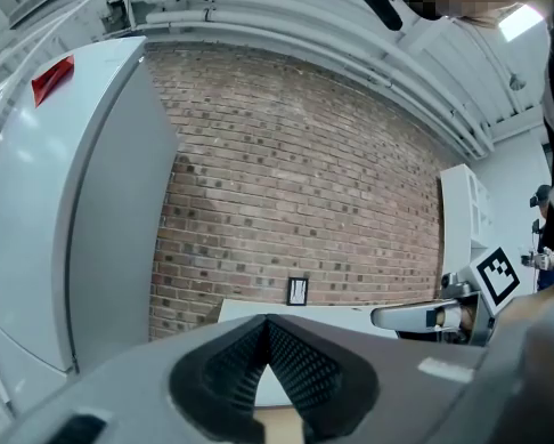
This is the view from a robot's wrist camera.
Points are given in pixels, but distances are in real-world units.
The direct distance between point (288,91) and point (235,309) works out to 134.0 cm.
Point (261,243) appears at a camera distance of 86.4 cm.
Between point (375,152) and point (162,215), the one that lies farther from the camera is point (375,152).
Seen from the camera, point (333,112) lies at a depth of 109.4 cm.
Looking at point (270,196) and point (235,309), the camera sits closer to point (235,309).
The estimated depth of point (288,91) from the camera is 102.7 cm.
The distance of point (333,112) from point (162,215) is about 126.4 cm.
